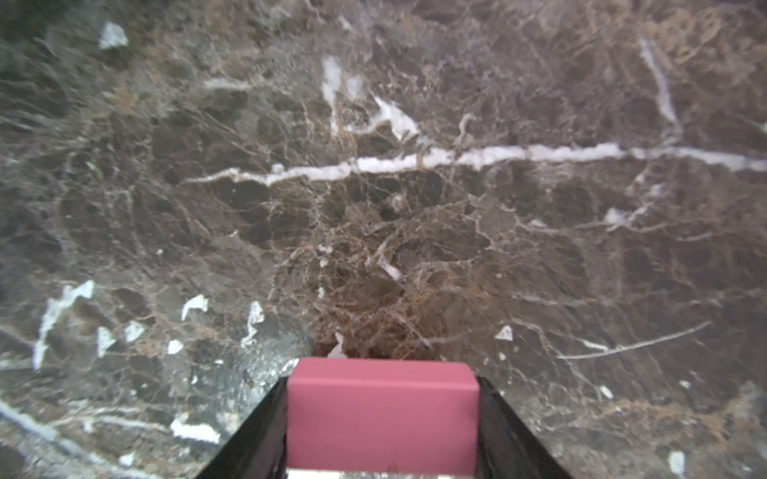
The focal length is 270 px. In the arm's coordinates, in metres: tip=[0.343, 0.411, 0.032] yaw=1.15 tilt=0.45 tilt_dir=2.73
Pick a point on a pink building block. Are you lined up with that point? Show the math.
Pink building block: pixel (382, 419)
Spot straight below the gripper: (382, 393)
Error right in the picture ≈ 0.000 m
Error up in the picture ≈ -0.002 m
Picture right, in the arm's axes = (cos(yaw), sin(yaw)) = (cos(1.15), sin(1.15)) = (0.408, 0.913)
Picture up, in the arm's axes = (-sin(yaw), cos(yaw)) = (-0.913, 0.408)
Move = error right × picture right + error up × picture up = 0.000 × (0.408, 0.913) + (-0.002) × (-0.913, 0.408) = (0.002, -0.001) m
Target = tip + move = (0.343, 0.411) + (0.002, -0.001) = (0.345, 0.410) m
Distance to move = √(0.002² + (-0.001)²) = 0.002 m
Lined up (within 0.02 m)? 0.002 < 0.02, so yes
